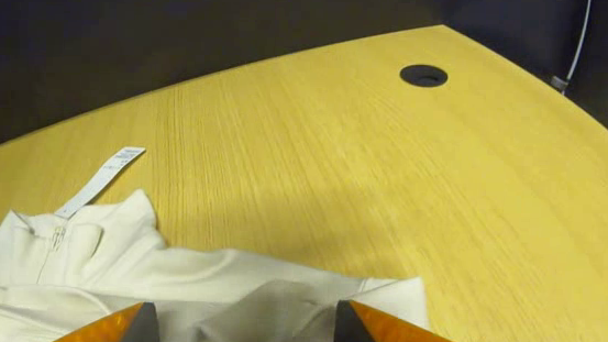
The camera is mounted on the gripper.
### Distance from the garment at (64,273) to the surface at (87,195)? Round it.
approximately 0.10 m

### What's the z-distance of the surface at (87,195) from the camera? Round it.
approximately 0.29 m

### Is the tag at (99,179) further away from the camera than the garment at (64,273)? Write 1 for yes and 0 for no.
1

### Depth reading at the surface at (124,165)? Round it.
approximately 0.32 m

### I need to know which of the surface at (261,36) and the surface at (46,46) is farther from the camera.
the surface at (261,36)

### Report the depth value at the surface at (200,74). Round it.
approximately 0.44 m

